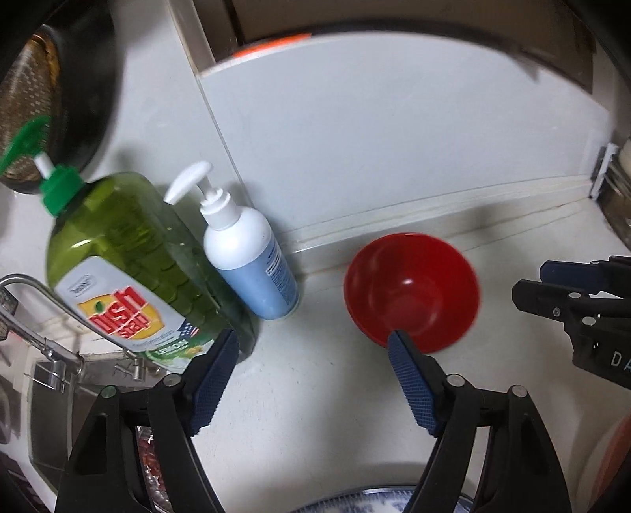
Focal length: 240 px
| the spot at [161, 339] or the spot at [328, 343] in front | spot at [161, 339] |
| the spot at [400, 424] or the spot at [513, 186] in front | spot at [400, 424] |
| the spot at [305, 427] or the spot at [441, 407] in front | spot at [441, 407] |
| dist the spot at [305, 427] to the spot at [400, 424] (millimeters) | 83 |
| depth at the spot at [478, 248] (millimeters) | 255 |
| estimated 3D distance, the spot at [328, 343] to the spot at [478, 248] (millimeters) | 219 |
